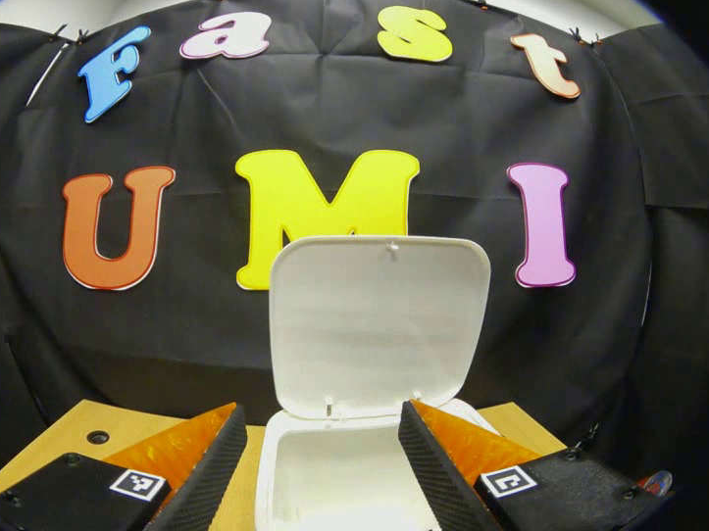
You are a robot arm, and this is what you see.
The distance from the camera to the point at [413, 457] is 111 millimeters.
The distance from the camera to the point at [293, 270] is 233 millimeters.
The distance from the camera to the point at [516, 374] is 607 millimeters.
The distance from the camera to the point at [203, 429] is 101 millimeters.
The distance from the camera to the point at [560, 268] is 567 millimeters.
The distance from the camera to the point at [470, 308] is 263 millimeters.
